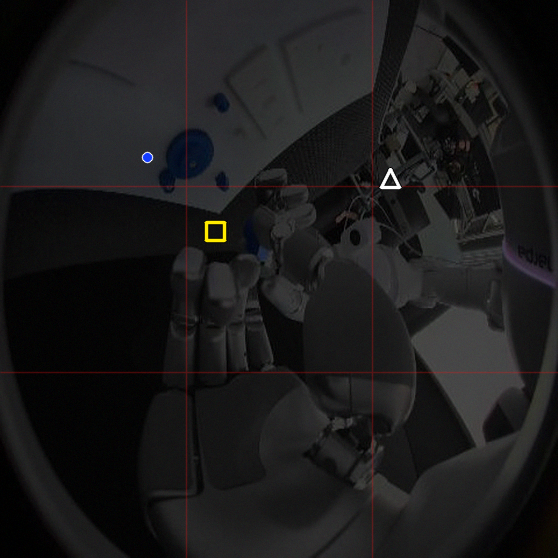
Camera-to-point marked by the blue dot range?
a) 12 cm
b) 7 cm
a

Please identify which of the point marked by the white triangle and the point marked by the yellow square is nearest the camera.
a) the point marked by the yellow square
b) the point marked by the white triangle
a

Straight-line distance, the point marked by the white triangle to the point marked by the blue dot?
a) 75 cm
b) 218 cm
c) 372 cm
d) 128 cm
d

